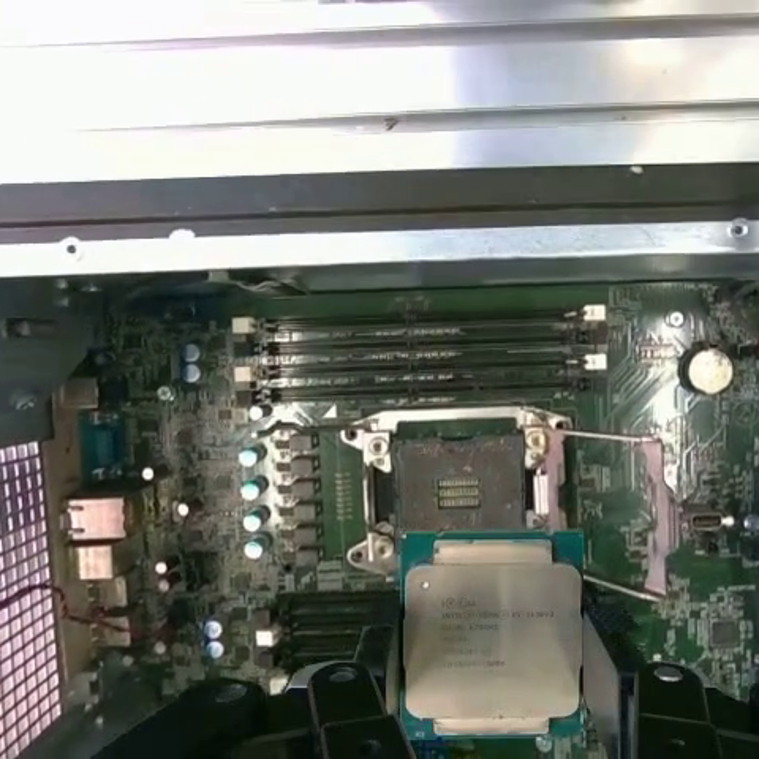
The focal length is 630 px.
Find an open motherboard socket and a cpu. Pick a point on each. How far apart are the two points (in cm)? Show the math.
Open motherboard socket: pixel (453, 484), depth ≈ 28.2 cm
Cpu: pixel (492, 641), depth ≈ 15.2 cm
Offset in the image plane ≈ 2.1 cm
Depth offset = 28.2 - 15.2 = 13.0 cm
Straight-line distance = sqrt(offset in the image plane^2 + depth offset^2) = sqrt(2.1^2 + 13.0^2) = 13.2 cm
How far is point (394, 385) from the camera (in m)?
0.281
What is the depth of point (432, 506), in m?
0.283
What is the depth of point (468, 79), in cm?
29.9
